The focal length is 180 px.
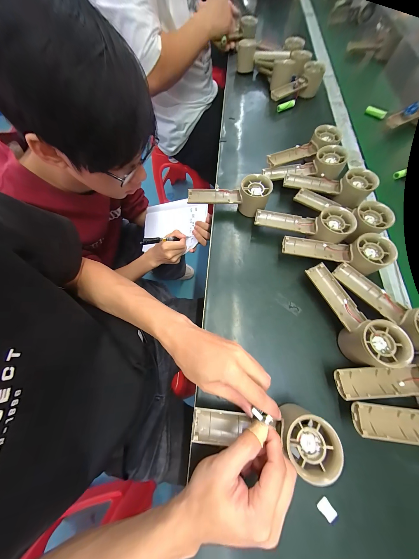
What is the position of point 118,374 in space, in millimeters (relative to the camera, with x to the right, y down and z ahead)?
(-157, 163, 307)

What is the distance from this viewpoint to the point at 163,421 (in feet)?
1.341

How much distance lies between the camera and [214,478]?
16.8 cm

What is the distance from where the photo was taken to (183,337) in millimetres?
222

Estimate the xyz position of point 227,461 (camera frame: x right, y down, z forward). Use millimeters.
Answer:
(17, 174, 172)

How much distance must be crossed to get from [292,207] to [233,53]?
2.477 feet

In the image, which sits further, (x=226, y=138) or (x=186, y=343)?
(x=226, y=138)

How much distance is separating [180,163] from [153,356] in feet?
3.077

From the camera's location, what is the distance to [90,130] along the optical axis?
25.8cm

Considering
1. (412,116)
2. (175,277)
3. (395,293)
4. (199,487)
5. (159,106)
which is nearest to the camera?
(199,487)

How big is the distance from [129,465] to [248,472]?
315mm

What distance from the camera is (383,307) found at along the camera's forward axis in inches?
10.66

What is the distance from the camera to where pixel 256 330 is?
290 millimetres

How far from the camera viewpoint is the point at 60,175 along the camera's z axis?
0.364 metres

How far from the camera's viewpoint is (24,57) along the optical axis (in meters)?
0.200

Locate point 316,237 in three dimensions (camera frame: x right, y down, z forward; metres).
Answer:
(0.189, -0.075, 0.316)

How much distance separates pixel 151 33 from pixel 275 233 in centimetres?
57.1

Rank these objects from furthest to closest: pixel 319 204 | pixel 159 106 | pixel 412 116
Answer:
1. pixel 159 106
2. pixel 412 116
3. pixel 319 204

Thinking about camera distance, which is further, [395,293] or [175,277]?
[175,277]

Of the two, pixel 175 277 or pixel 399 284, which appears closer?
pixel 399 284

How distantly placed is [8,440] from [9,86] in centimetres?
40.1

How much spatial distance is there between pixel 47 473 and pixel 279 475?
0.262m

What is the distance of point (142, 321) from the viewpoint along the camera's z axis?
0.818 feet
